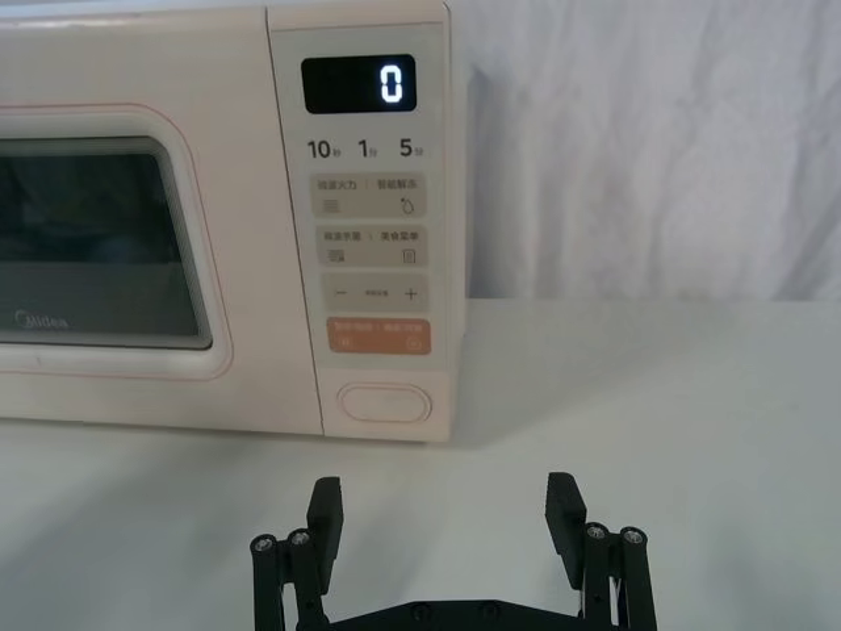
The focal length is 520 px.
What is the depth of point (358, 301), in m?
0.282
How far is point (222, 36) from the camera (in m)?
0.230
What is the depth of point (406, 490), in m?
0.304
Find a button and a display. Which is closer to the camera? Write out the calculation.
Button: at (365, 401), depth ≈ 31.2 cm
Display: at (339, 84), depth ≈ 23.4 cm
Compare the depths: 23.4 < 31.2
Closer to the camera: display
